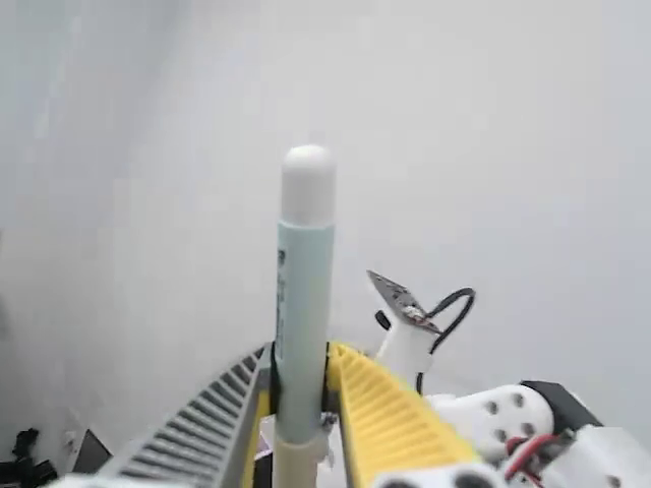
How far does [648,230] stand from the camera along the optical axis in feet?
1.39
